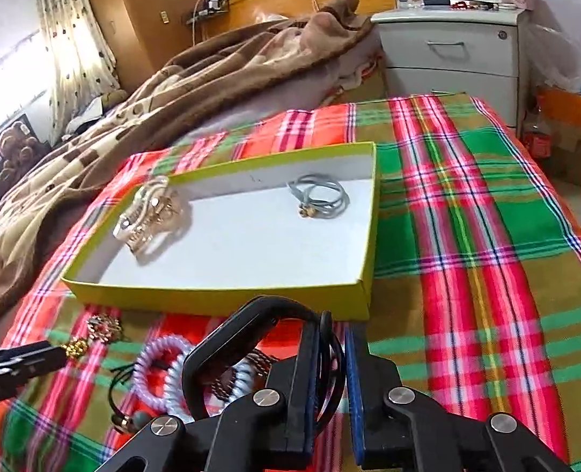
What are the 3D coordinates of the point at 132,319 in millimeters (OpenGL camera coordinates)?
(-129, -65, -239)

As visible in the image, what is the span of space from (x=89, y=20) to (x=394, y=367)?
9.558 ft

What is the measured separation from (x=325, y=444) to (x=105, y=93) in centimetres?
282.6

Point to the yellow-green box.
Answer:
(225, 289)

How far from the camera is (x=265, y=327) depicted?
0.404 feet

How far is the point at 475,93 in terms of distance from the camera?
2.325 ft

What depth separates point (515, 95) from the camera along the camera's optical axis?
0.639 metres

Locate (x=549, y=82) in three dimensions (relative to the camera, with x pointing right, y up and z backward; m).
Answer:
(0.781, 0.495, -0.706)

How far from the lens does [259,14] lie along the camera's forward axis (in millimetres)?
1474

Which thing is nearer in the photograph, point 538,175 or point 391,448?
point 391,448

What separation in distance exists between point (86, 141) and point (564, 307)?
4.316ft

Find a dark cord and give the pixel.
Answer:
[123, 377]

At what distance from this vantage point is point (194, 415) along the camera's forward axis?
11.0 cm

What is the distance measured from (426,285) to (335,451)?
0.107 m

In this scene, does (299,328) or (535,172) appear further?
(535,172)

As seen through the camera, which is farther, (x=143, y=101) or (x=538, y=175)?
(x=143, y=101)

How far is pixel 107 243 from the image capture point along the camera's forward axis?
1.044ft

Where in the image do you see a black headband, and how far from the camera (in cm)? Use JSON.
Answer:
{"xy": [246, 324], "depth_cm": 12.1}

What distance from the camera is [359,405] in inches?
2.92

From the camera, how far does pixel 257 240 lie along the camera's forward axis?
0.257 m
